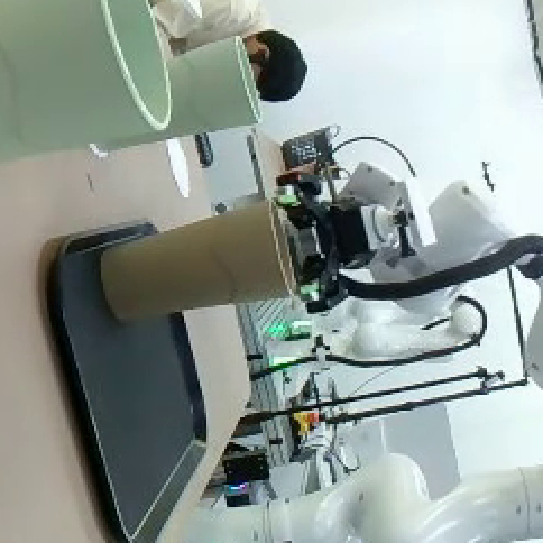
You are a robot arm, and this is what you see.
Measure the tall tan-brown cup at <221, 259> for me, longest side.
15.6 cm

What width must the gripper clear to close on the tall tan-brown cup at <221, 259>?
6.7 cm

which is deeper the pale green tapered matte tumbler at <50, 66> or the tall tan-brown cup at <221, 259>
The tall tan-brown cup

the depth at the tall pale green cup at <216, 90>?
70.2 cm

